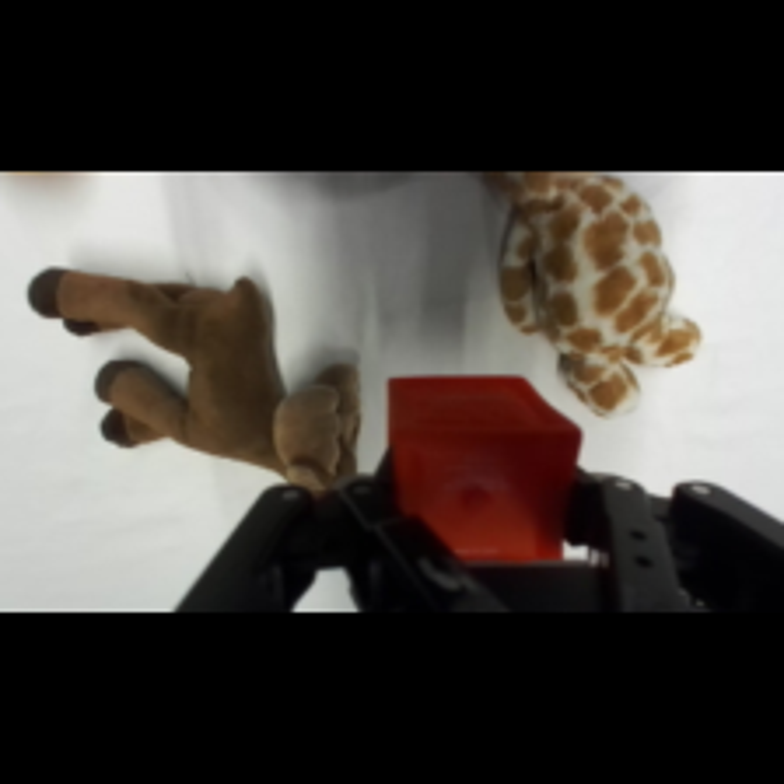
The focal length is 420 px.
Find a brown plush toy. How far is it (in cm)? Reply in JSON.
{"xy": [239, 407], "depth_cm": 26.6}
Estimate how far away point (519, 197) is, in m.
0.244
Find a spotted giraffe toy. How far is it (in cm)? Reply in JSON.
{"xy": [586, 264], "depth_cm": 23.6}
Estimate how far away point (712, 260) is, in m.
0.290
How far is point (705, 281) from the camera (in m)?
0.295
